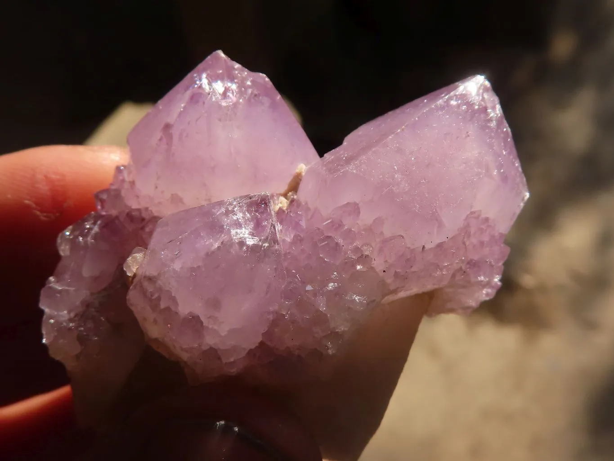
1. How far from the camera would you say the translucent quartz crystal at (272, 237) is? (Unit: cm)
7 cm
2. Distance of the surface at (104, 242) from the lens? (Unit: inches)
3 in
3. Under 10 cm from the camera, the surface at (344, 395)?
yes
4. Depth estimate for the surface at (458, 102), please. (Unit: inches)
3 in
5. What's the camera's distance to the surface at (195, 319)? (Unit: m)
0.07 m
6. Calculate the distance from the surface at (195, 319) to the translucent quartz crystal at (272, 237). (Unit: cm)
1 cm
